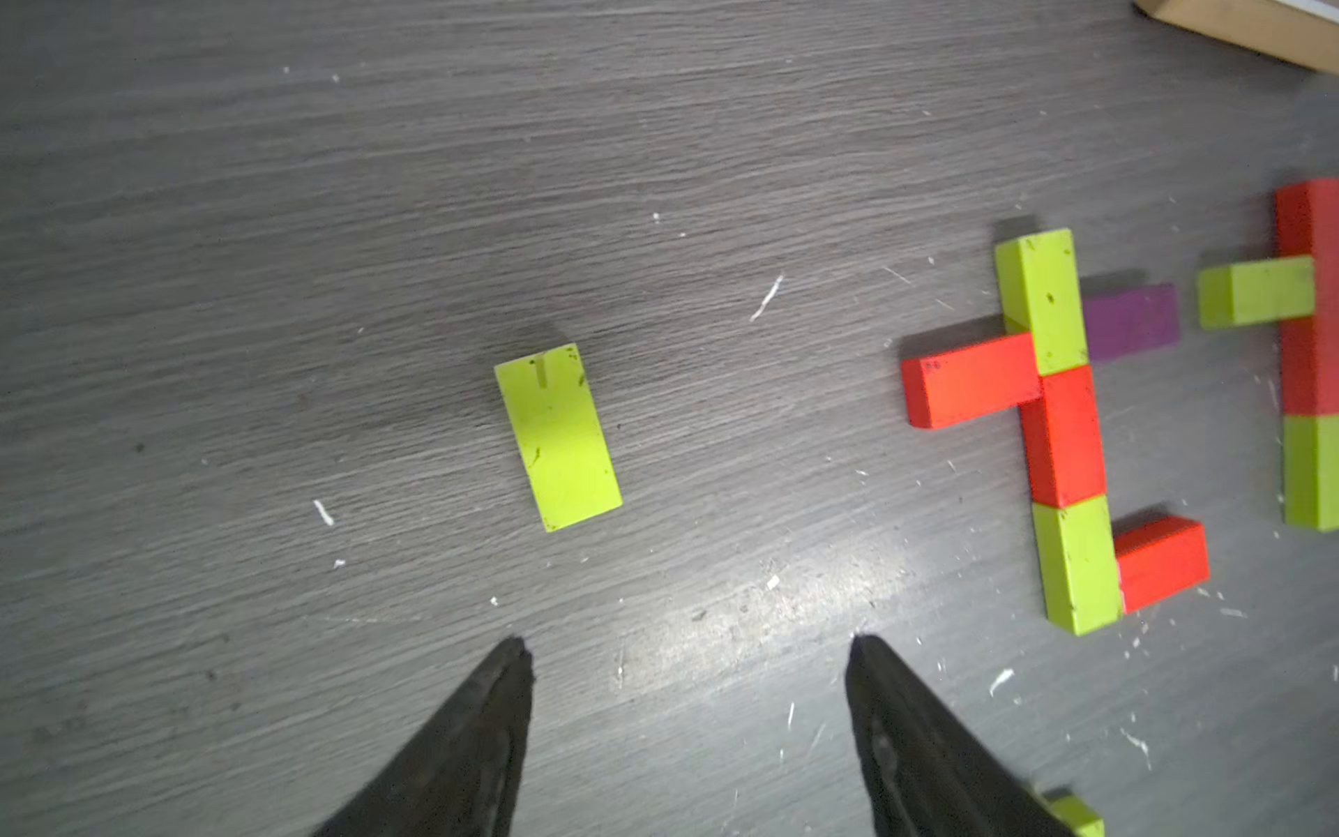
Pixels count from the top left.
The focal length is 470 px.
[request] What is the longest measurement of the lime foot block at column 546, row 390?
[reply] 6.0 cm.
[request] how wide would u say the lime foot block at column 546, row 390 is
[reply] 3.0 cm.
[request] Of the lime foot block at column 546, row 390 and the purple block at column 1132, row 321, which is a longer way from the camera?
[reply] The purple block.
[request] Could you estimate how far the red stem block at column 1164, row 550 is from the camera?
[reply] 23.3 cm.
